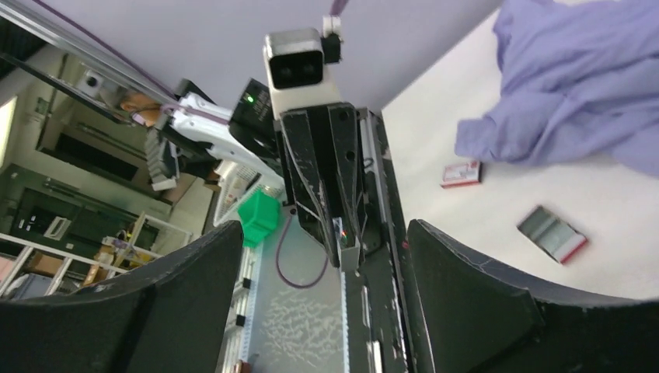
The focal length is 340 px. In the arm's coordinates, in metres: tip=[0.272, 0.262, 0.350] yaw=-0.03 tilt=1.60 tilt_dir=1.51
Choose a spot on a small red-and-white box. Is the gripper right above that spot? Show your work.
Small red-and-white box: pixel (461, 174)
Spot straight below the gripper: (588, 363)
Gap right in the image ~ -0.051 m
Gap up in the image ~ 0.287 m
Image right, in the arm's axes = (cos(yaw), sin(yaw)) = (cos(-0.03), sin(-0.03)) = (1.000, -0.030)
Image up, in the arm's axes = (-sin(yaw), cos(yaw)) = (0.030, 1.000)
Move = gap right * image right + gap up * image up = -0.051 * (1.000, -0.030) + 0.287 * (0.030, 1.000) = (-0.042, 0.289) m
Target = tip + move = (0.272, 0.262) + (-0.042, 0.289) = (0.230, 0.551) m
Distance to move = sqrt((-0.042)**2 + 0.289**2) = 0.292 m
Lined up (within 0.02 m)? 0.292 >= 0.02, so no
